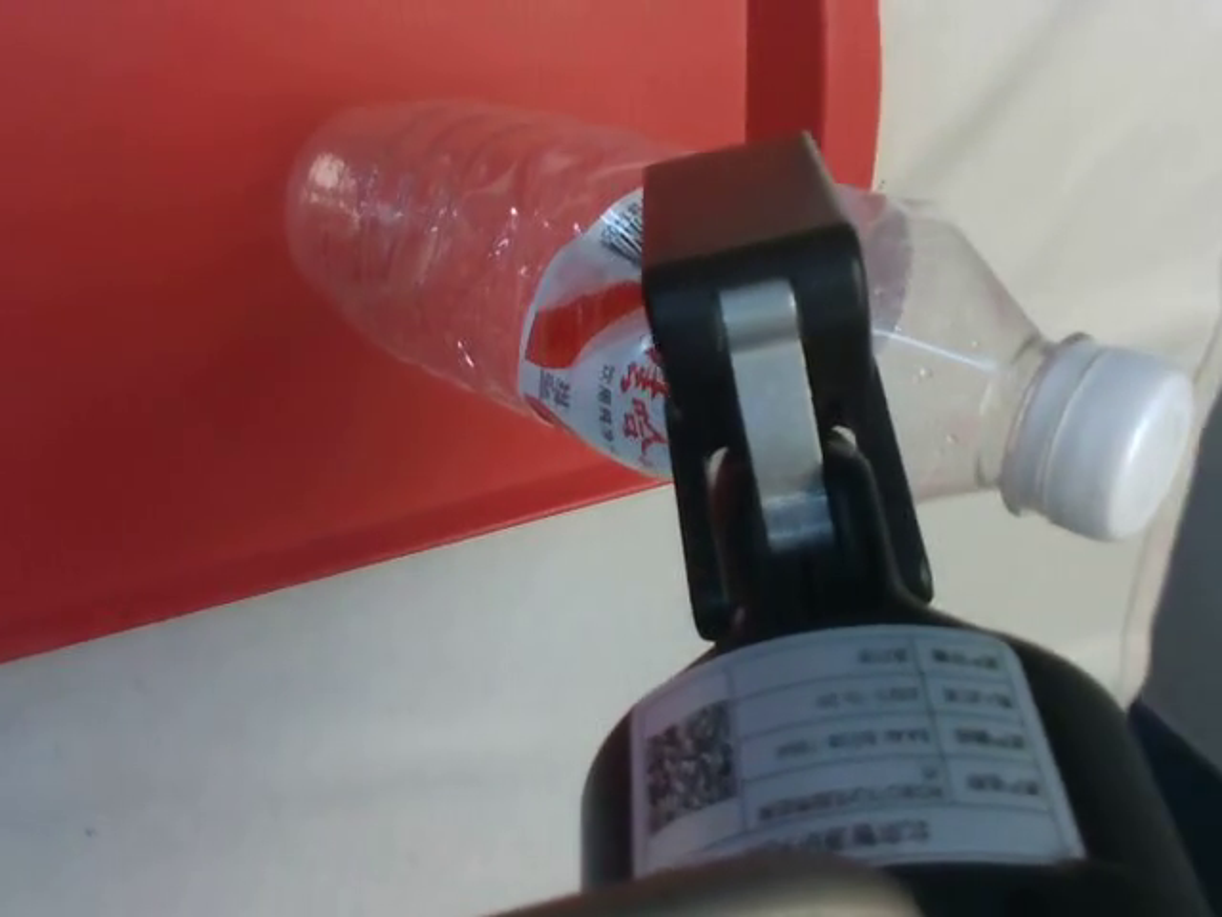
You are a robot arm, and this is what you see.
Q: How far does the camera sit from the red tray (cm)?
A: ~38.2 cm.
